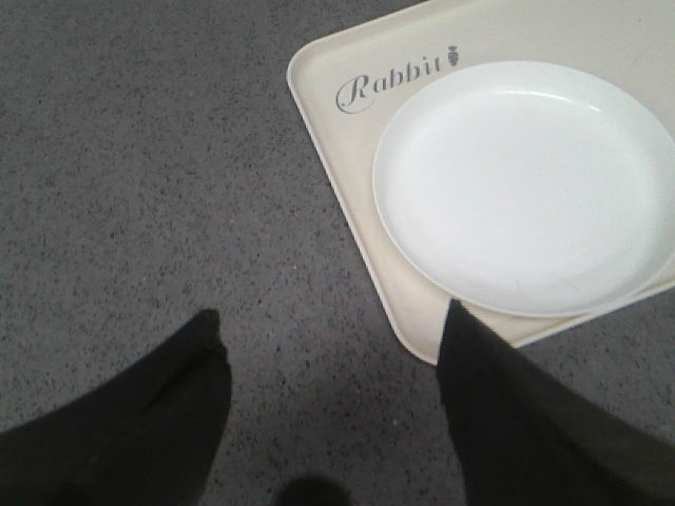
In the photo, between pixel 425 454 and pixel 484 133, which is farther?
pixel 484 133

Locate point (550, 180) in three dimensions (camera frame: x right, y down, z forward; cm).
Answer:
(13.5, -3.1, 33.2)

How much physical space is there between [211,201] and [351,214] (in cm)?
9.9

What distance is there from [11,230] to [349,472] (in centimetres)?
28.0

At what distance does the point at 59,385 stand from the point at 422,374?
212 millimetres

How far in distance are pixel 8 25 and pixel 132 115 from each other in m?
0.178

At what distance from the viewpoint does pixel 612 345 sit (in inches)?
11.21

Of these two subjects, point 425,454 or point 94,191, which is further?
point 94,191

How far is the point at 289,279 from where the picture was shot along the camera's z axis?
322 mm

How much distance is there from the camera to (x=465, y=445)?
103mm

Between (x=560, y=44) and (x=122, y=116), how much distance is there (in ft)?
1.090

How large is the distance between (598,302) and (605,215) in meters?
0.060

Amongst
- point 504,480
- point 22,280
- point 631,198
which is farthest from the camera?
point 22,280

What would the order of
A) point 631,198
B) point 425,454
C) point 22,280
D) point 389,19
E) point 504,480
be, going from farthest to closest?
point 389,19 > point 22,280 > point 631,198 > point 425,454 > point 504,480

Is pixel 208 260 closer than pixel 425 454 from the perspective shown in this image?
No

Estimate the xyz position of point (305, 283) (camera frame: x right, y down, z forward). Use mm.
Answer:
(-20, 33, 320)

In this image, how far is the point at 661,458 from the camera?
65mm

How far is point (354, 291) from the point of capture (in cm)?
31.4

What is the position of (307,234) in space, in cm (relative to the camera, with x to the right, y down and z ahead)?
(-2.0, 0.3, 33.5)

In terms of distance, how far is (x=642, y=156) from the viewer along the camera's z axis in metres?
0.330

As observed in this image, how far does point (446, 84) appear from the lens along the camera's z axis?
14.01 inches

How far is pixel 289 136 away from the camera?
37.4 centimetres

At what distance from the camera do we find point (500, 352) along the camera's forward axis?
9.4cm
